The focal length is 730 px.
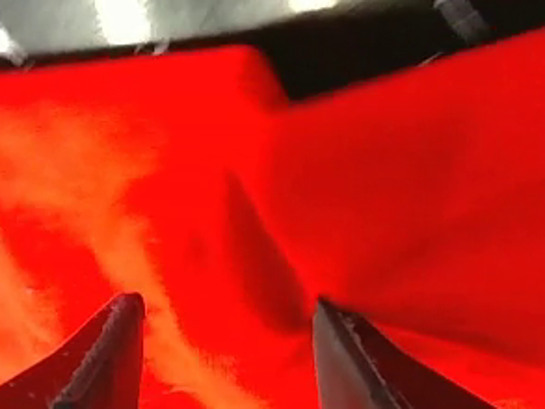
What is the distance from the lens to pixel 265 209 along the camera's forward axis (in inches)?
5.34

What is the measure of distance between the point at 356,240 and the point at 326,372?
0.083 feet

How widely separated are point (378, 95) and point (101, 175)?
0.062 metres

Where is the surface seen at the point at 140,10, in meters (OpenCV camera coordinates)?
(-0.024, -0.035, 0.132)

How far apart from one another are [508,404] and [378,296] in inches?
1.26

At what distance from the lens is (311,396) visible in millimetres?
158

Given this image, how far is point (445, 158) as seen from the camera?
117 mm

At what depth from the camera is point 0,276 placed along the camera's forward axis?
179 millimetres

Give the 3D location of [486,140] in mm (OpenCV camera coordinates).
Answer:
(32, -10, 113)

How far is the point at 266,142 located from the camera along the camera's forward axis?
0.128m

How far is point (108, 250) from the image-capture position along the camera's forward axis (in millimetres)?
158

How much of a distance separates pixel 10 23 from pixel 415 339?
101 millimetres

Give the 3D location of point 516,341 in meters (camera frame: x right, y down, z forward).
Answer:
(0.041, 0.023, 0.124)

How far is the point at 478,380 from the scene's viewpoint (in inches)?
5.28

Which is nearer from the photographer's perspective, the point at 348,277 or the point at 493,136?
the point at 493,136

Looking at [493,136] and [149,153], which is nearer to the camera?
[493,136]

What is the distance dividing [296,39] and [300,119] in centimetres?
1.3

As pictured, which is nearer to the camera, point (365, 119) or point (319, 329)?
point (365, 119)

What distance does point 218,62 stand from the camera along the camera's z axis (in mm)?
127

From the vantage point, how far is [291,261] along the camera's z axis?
0.458 feet

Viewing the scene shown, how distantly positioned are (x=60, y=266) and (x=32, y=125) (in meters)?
0.036
